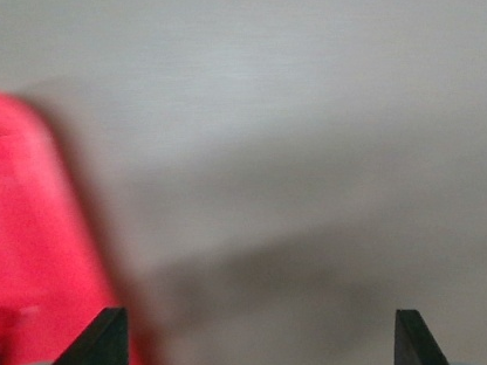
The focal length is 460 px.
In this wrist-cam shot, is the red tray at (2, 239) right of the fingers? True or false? False.
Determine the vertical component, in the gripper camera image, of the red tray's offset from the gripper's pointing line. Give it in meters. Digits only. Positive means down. -0.005
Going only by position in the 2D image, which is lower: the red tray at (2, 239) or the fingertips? The fingertips.
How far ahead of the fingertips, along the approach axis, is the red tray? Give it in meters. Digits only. 0.081
